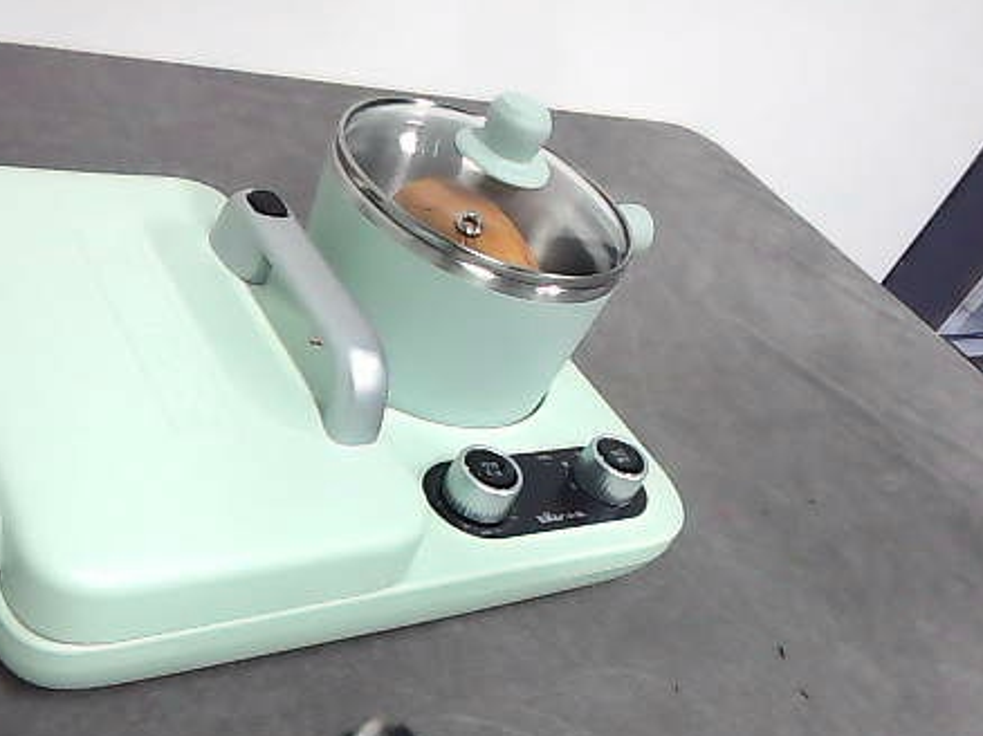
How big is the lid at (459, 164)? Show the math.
Actual size ≈ 15.3 cm
Endpoints: (367, 102), (621, 272)
Apparent size = √((621 - 367)² + (272 - 102)²) = 306 px
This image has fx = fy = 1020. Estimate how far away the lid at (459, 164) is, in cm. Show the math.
Depth = focal length × actual size / apparent size = 1020 × 15.3 / 306 = 51.0 cm
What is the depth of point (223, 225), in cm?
47.3
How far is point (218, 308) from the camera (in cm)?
45.1
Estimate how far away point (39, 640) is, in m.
0.345
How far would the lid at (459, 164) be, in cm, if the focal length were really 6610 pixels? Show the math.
Depth = focal length × actual size / apparent size = 6610 × 15.3 / 306 = 330.5 cm
